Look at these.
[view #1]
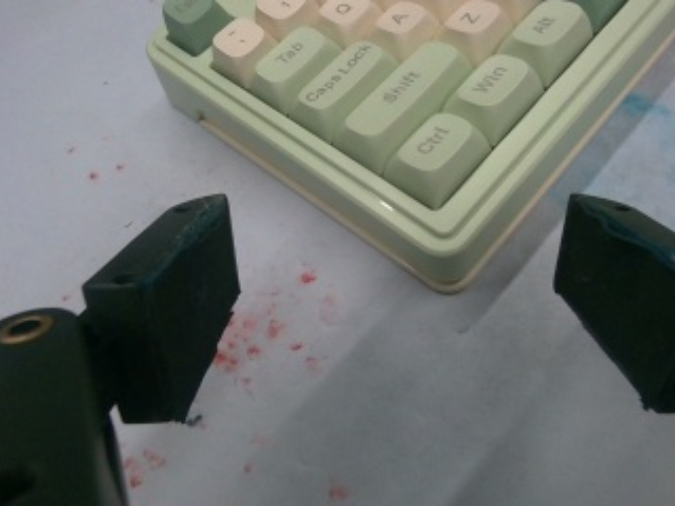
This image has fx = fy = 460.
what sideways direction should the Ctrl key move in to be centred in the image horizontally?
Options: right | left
left
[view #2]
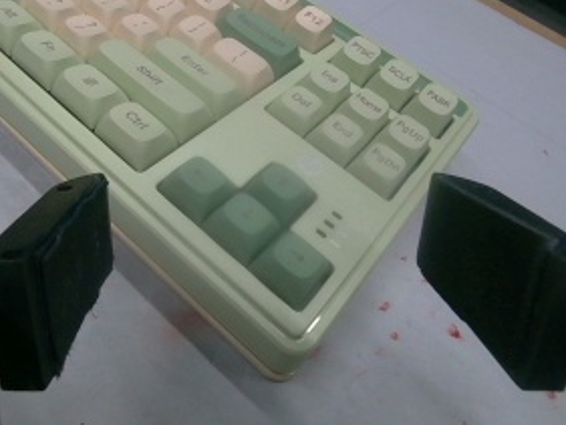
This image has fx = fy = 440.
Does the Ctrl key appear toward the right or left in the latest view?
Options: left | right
left
